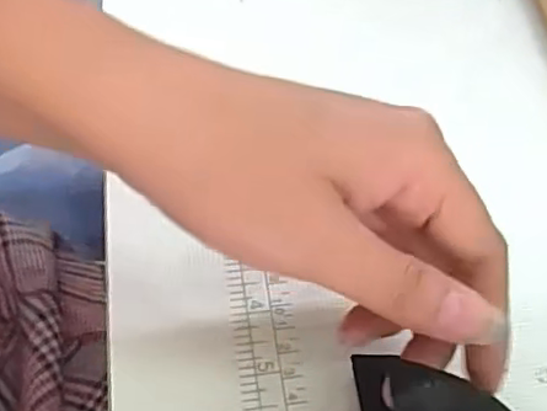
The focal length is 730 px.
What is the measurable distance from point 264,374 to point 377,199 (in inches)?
3.59

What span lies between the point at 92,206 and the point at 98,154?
32.1 cm

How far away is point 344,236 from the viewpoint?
190 millimetres

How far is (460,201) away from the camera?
0.672ft

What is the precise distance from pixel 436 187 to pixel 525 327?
104mm

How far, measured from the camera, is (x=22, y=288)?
355 millimetres

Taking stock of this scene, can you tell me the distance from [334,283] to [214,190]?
40 millimetres

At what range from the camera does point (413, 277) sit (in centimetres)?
19.6

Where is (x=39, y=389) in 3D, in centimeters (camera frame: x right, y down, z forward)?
(-10.2, 8.1, 31.9)

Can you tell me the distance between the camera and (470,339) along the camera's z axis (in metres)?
0.199

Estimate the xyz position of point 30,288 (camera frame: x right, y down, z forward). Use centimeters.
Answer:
(-11.7, 4.0, 35.5)

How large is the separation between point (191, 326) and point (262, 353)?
0.029m

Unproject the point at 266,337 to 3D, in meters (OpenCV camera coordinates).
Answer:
(-0.003, 0.049, 0.268)

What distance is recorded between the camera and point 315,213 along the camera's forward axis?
0.187 m

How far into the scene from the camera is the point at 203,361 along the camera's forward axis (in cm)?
26.2

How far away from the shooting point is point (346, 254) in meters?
0.190

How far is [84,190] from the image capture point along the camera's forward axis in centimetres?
50.9
